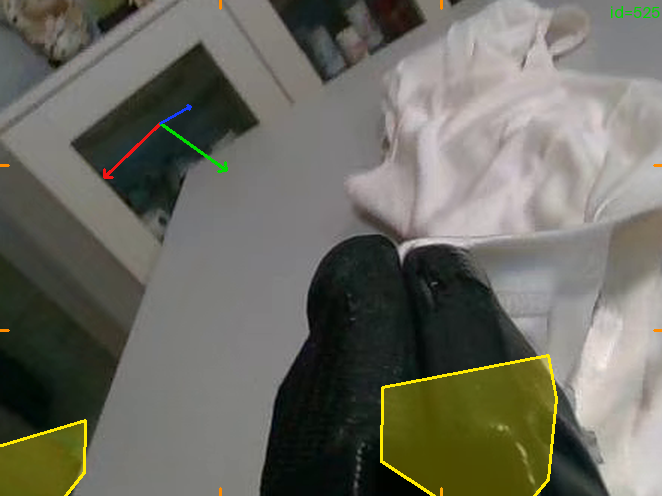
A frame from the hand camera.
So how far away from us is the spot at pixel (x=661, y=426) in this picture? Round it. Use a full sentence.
From the lens, the spot at pixel (x=661, y=426) is about 19cm away.

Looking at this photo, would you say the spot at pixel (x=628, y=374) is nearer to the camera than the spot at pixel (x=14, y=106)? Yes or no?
yes

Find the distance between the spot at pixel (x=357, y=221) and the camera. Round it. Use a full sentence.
The distance between the camera and the spot at pixel (x=357, y=221) comes out to 44cm.

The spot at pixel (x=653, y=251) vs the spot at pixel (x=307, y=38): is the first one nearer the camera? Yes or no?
yes

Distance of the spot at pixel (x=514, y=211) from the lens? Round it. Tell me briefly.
The spot at pixel (x=514, y=211) is at a depth of 30cm.

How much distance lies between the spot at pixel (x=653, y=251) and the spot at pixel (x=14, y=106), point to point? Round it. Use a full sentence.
The segment joining the spot at pixel (x=653, y=251) and the spot at pixel (x=14, y=106) has a length of 86cm.

